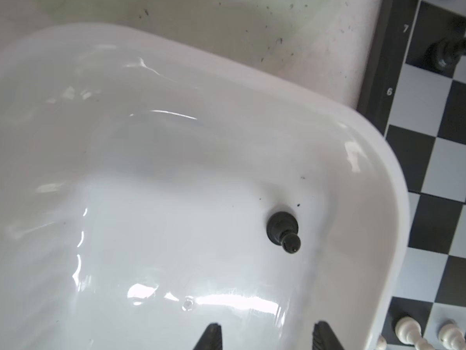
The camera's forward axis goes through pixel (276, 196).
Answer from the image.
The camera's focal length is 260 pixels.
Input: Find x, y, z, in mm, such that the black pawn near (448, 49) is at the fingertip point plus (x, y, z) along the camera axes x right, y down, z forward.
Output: 97, -121, 47
